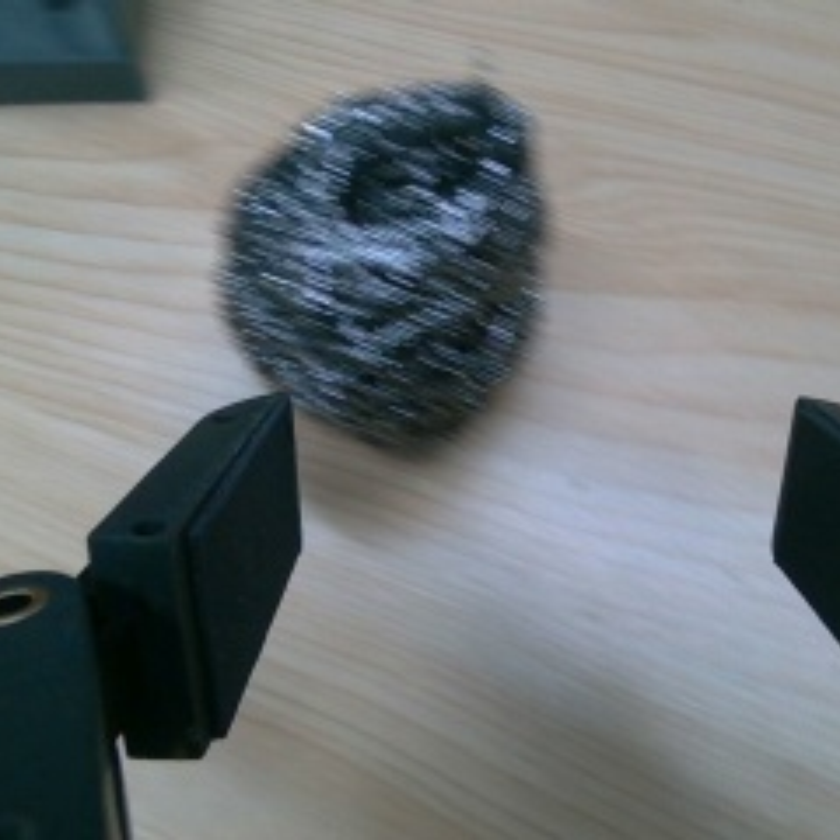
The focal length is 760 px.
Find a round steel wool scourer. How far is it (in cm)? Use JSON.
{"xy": [386, 225], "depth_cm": 12.6}
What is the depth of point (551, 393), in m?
0.165
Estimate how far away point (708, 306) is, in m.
0.178
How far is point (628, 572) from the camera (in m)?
0.146
